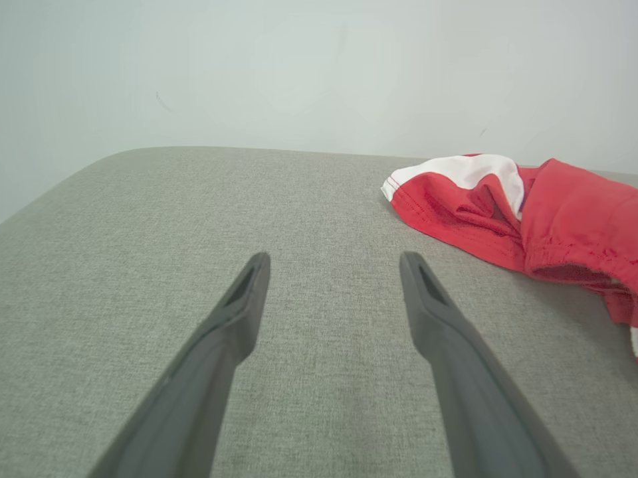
Input: Quick one: depth of the point at (394, 50)? [inches]
Output: 20.7
Input: For this image, determine the depth of the point at (181, 291). [inches]
Output: 8.7
Input: Which lies at a shorter distance from the camera: the point at (374, 240) or the point at (113, 100)?
Output: point at (374, 240)
Input: Given the point at (553, 195) and the point at (59, 24), return the one closer to the camera.
Output: point at (553, 195)
Input: Guess how far the point at (423, 31) is from the lens. [inches]
Output: 20.0
Input: Measure how far the point at (423, 31) and the point at (181, 291) are from each other. [inches]
Output: 20.9
